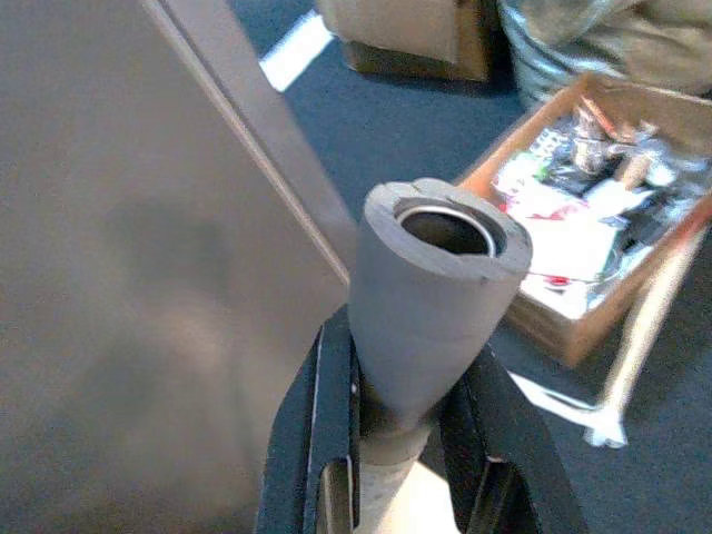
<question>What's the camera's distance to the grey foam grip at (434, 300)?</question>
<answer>roughly 6.0 centimetres</answer>
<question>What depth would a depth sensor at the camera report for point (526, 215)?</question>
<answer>roughly 82.0 centimetres</answer>
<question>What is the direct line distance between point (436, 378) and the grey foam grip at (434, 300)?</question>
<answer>roughly 1.9 centimetres</answer>
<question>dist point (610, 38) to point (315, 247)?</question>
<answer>roughly 73.9 centimetres</answer>
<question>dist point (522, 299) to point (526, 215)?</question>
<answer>roughly 19.5 centimetres</answer>
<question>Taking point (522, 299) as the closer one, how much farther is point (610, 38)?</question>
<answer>roughly 16.4 centimetres</answer>
